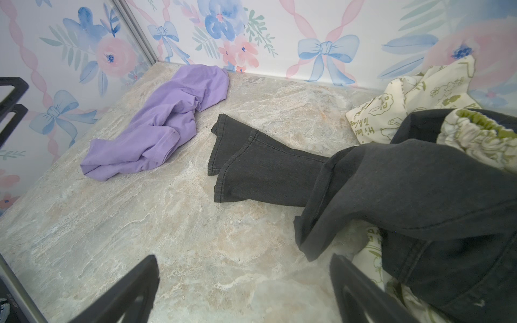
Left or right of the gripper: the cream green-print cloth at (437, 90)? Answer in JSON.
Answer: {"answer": "right"}
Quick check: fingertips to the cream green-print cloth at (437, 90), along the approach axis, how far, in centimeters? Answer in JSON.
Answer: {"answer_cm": 25.0}
